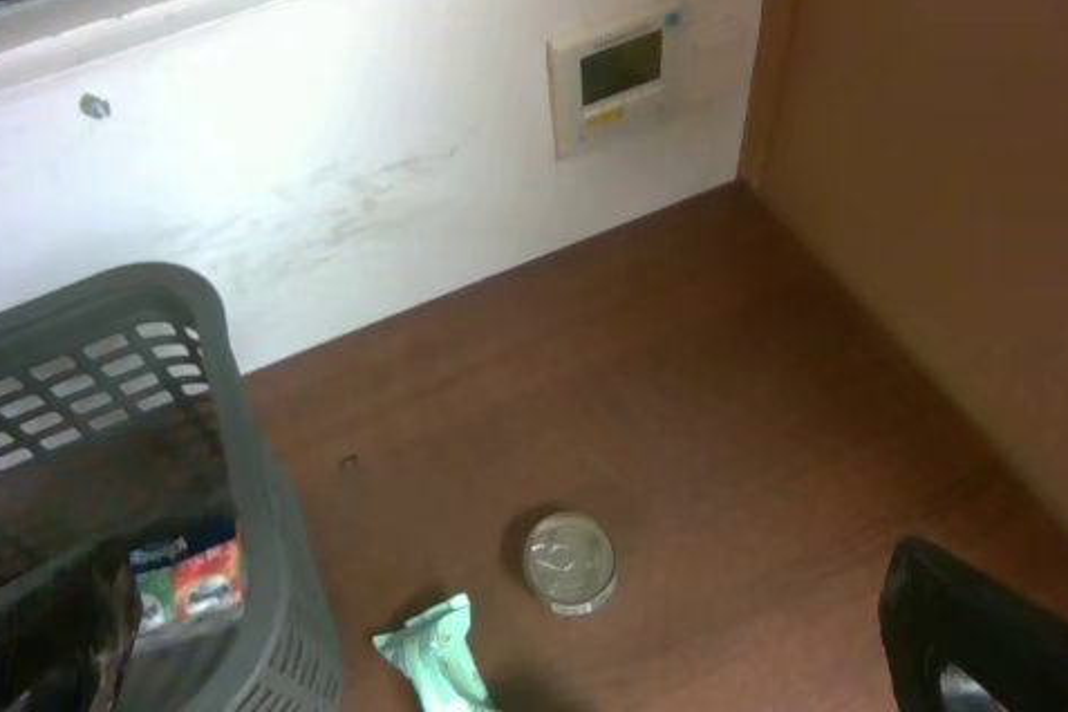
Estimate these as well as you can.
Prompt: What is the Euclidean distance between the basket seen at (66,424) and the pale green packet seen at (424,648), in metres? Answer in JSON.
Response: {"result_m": 0.311}

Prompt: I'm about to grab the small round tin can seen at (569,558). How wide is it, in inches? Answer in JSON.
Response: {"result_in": 2.8}

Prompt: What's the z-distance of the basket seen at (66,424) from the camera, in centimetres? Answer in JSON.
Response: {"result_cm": 53.0}

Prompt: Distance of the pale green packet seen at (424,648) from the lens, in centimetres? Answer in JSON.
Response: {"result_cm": 53.5}

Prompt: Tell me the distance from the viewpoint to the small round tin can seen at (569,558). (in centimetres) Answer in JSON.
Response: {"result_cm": 58.2}

